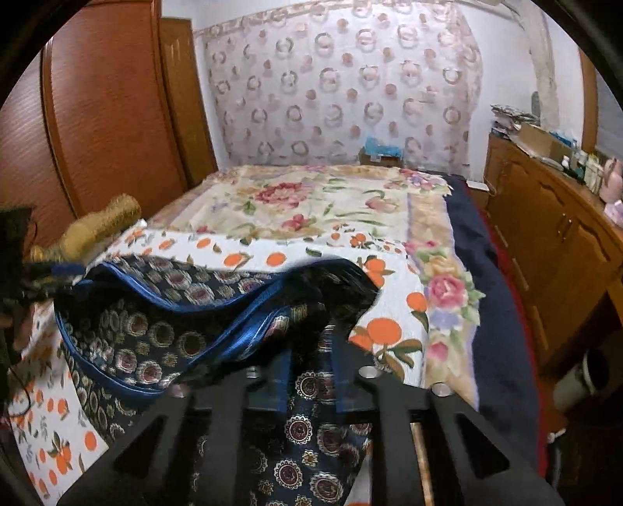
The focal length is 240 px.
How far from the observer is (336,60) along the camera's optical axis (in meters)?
1.30

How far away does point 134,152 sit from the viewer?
2.594ft

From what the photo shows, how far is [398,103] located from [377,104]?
0.499 ft

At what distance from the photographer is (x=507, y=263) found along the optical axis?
49.06 inches

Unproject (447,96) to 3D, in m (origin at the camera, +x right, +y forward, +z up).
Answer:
(1.000, 1.223, 1.251)

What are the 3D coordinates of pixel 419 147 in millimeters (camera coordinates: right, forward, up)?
(841, 1566, 936)

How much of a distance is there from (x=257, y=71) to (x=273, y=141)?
658 mm

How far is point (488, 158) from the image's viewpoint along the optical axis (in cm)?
141.3

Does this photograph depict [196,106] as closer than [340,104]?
Yes

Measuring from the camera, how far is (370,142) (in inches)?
66.02

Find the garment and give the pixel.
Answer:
[175,338]

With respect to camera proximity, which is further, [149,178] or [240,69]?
[240,69]

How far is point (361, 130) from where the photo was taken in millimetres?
1634

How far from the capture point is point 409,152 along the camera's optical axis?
162.4cm

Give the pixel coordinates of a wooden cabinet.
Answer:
(544, 233)

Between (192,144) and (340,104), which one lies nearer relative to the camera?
(192,144)

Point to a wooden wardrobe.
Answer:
(109, 116)

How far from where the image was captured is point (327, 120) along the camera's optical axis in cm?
165.7

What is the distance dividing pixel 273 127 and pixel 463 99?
1538 mm

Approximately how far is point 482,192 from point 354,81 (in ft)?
4.13
